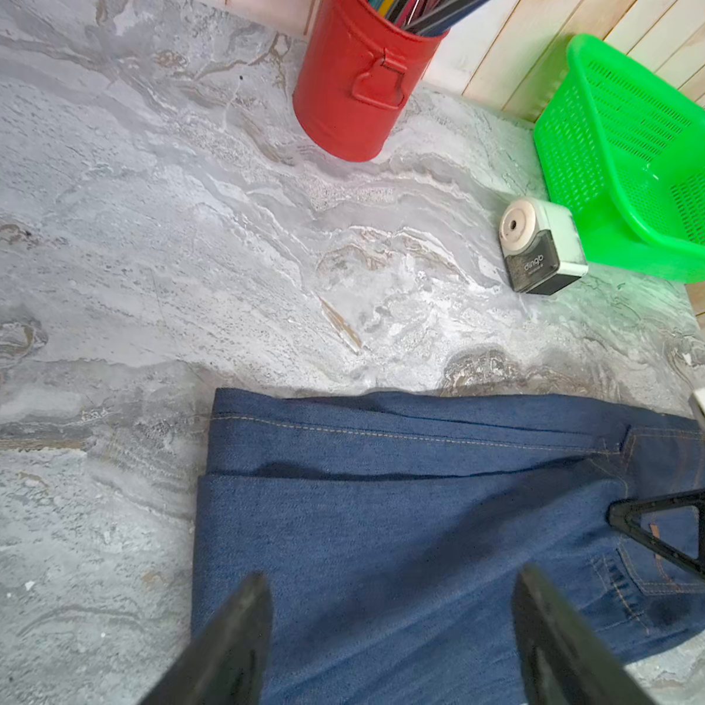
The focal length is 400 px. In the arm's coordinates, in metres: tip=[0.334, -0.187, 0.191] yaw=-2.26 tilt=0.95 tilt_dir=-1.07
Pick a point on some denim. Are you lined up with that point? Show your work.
Denim: at (389, 500)
Where the gripper would land if it went straight down: (265, 556)
Error right in the image: about 0.077 m
Error up in the image: about 0.031 m
Image right, in the arm's axes = (cos(yaw), sin(yaw)) = (cos(-2.26), sin(-2.26)) = (-0.636, -0.772)
Image up, in the arm's axes = (-sin(yaw), cos(yaw)) = (0.772, -0.636)
Move = error right * image right + error up * image up = 0.077 * (-0.636, -0.772) + 0.031 * (0.772, -0.636) = (-0.025, -0.079) m
Goal = tip + move = (0.334, -0.187) + (-0.025, -0.079) = (0.309, -0.266) m
Length of the move = sqrt((-0.025)^2 + (-0.079)^2) = 0.083 m
Lined up (within 0.02 m)? 0.083 >= 0.02, so no
